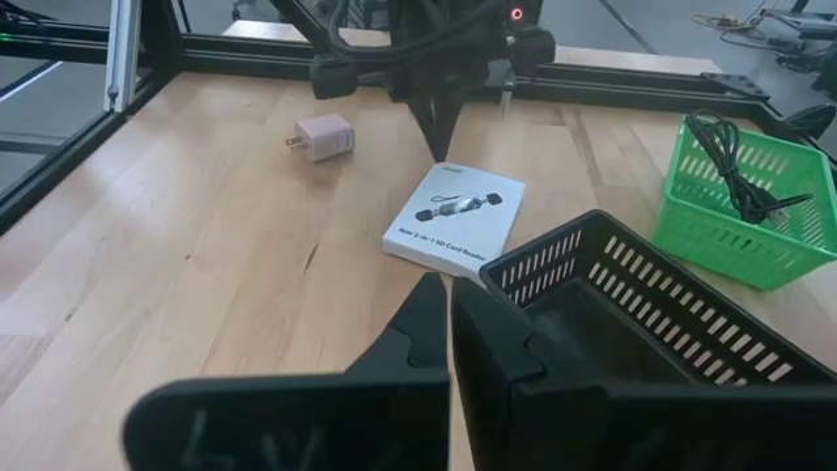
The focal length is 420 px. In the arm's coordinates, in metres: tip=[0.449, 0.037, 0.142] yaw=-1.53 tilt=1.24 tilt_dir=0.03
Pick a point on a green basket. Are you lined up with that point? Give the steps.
Green basket: pixel (765, 254)
Going straight down, the gripper lands: below the picture
Gap right in the picture ~ 0.241 m
Gap up in the picture ~ 0.147 m
Picture right, in the arm's axes = (cos(yaw), sin(yaw)) = (cos(-1.53), sin(-1.53)) = (0.041, -0.999)
Picture up, in the arm's axes = (-sin(yaw), cos(yaw)) = (0.999, 0.041)
Move = gap right * picture right + gap up * picture up = 0.241 * (0.041, -0.999) + 0.147 * (0.999, 0.041) = (0.157, -0.235) m
Goal = tip + move = (0.449, 0.037) + (0.157, -0.235) = (0.606, -0.198) m
Distance to move = sqrt(0.157**2 + (-0.235)**2) = 0.283 m
Lined up (within 0.02 m)? 0.283 >= 0.02, so no
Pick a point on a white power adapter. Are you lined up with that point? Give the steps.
White power adapter: pixel (323, 138)
Going straight down, the gripper lands: below the picture
Gap right in the picture ~ -0.094 m
Gap up in the picture ~ 0.283 m
Picture right, in the arm's axes = (cos(yaw), sin(yaw)) = (cos(-1.53), sin(-1.53)) = (0.041, -0.999)
Picture up, in the arm's axes = (-sin(yaw), cos(yaw)) = (0.999, 0.041)
Move = gap right * picture right + gap up * picture up = -0.094 * (0.041, -0.999) + 0.283 * (0.999, 0.041) = (0.279, 0.106) m
Goal = tip + move = (0.449, 0.037) + (0.279, 0.106) = (0.728, 0.143) m
Distance to move = sqrt(0.279**2 + 0.106**2) = 0.298 m
Lined up (within 0.02 m)? 0.298 >= 0.02, so no
